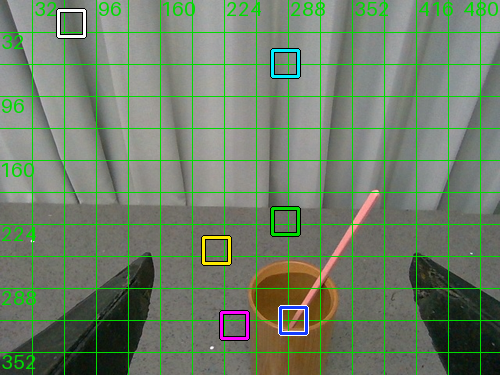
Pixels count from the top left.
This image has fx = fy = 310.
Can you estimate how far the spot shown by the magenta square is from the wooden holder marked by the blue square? Roughly 11.8 cm in a straight line.
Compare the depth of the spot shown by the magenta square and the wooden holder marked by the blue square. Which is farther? The spot shown by the magenta square is further.
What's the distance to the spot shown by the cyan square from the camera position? About 52.9 cm.
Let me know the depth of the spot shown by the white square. Depth: 49.5 cm.
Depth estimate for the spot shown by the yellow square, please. Estimated at 52.3 cm.
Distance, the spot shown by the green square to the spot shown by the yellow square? They're about 14.7 cm apart.
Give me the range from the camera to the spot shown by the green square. 59.4 cm, roughly.
